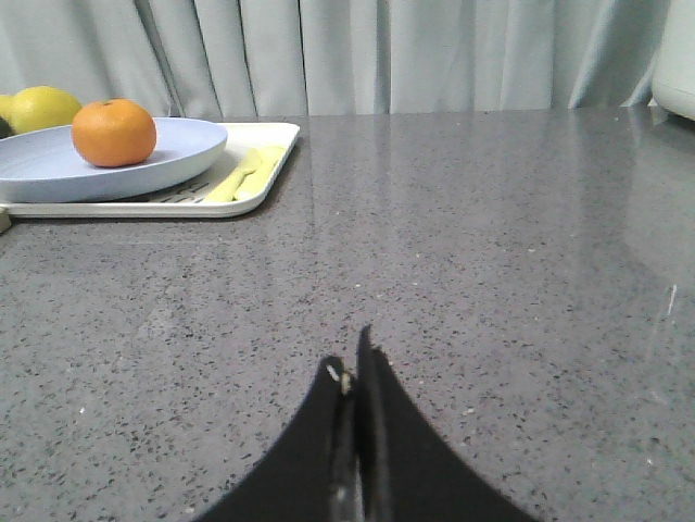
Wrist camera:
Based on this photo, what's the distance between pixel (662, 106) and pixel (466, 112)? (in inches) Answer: 8.9
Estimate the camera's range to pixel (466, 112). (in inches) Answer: 28.3
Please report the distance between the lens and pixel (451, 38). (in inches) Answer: 27.1
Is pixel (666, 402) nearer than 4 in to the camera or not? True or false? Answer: False
